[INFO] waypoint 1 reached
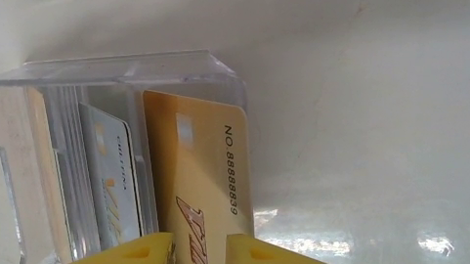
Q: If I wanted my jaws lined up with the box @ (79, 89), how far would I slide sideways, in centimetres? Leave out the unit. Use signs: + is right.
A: -4.7
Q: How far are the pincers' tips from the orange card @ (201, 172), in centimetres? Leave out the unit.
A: 2.5
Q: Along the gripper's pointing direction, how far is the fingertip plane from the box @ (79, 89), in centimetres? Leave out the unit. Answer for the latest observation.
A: 6.8
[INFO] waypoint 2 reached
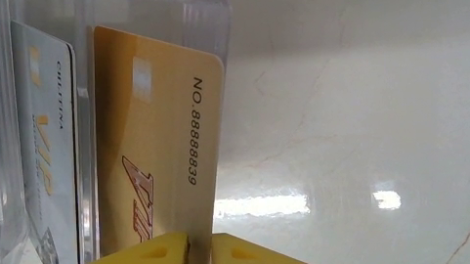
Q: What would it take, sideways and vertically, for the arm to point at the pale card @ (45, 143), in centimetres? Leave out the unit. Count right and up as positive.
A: [-4.8, +1.1]
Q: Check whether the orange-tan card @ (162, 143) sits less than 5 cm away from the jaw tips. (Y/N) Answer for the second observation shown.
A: Y.
